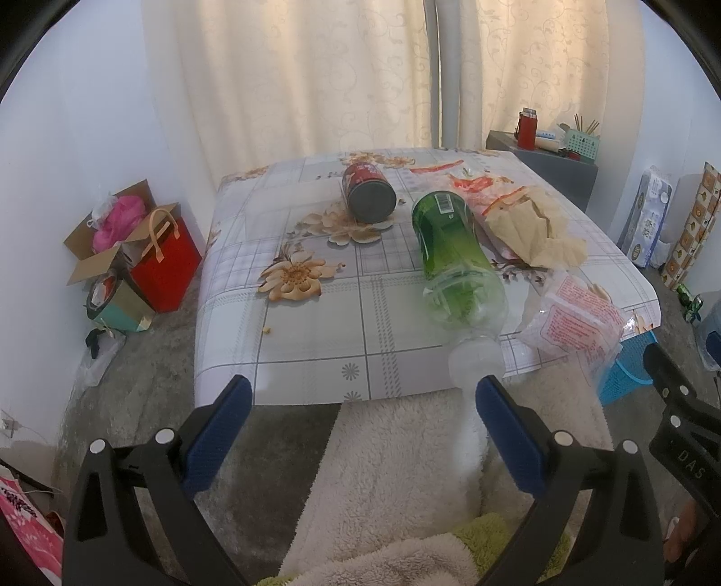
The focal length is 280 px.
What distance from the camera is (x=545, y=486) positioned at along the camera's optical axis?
0.050 metres

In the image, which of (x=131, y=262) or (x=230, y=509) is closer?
(x=230, y=509)

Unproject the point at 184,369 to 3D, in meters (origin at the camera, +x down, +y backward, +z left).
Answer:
(0.218, -0.773, 0.584)

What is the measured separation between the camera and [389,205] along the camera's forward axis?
0.351m

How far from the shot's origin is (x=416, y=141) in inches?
41.14

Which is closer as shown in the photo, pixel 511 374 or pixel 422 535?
pixel 422 535

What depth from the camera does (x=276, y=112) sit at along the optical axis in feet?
2.970

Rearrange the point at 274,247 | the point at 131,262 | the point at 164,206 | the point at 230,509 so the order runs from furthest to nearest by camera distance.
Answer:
the point at 164,206 > the point at 131,262 > the point at 230,509 > the point at 274,247

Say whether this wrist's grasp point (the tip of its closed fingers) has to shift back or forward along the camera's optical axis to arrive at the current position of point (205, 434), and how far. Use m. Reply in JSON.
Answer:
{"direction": "back", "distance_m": 0.063}

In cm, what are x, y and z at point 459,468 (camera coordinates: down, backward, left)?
(12.4, -17.4, -7.5)

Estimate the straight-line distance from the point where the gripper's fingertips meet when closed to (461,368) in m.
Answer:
0.078

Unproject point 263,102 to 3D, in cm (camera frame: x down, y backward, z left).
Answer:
(-82.7, -86.3, 39.5)

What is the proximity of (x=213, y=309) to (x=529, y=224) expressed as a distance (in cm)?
38.6

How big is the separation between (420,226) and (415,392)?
165mm

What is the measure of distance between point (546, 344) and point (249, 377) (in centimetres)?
26.6

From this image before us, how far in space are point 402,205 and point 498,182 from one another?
5.90 inches

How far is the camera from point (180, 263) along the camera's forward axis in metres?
0.989

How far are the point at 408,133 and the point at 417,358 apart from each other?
111.3 cm

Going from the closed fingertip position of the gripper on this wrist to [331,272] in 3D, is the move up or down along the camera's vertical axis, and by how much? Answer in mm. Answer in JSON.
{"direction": "up", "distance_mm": 70}

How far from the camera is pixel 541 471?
0.054 m

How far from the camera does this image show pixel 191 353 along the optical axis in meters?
0.818

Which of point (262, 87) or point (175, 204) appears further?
point (175, 204)

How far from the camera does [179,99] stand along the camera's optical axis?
2.325ft

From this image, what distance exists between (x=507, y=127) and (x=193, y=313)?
166.0 centimetres

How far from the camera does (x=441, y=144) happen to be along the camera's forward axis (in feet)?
3.410

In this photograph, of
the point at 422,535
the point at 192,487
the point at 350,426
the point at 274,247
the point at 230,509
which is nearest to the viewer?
the point at 192,487

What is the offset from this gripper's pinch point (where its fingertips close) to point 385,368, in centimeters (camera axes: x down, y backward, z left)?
(1.8, -9.3, -2.0)
